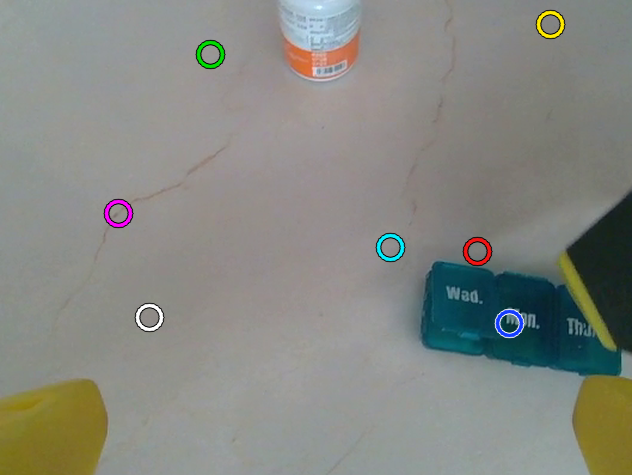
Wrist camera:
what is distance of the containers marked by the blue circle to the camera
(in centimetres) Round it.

21

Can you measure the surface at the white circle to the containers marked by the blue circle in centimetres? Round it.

17

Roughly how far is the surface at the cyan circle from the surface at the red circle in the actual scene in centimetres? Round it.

4

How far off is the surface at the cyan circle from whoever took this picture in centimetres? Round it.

24

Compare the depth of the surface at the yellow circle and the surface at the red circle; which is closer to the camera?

surface at the red circle

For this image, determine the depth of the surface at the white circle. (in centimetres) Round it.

23

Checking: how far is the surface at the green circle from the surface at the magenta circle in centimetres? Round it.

11

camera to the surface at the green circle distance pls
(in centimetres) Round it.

27

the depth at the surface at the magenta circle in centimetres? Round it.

25

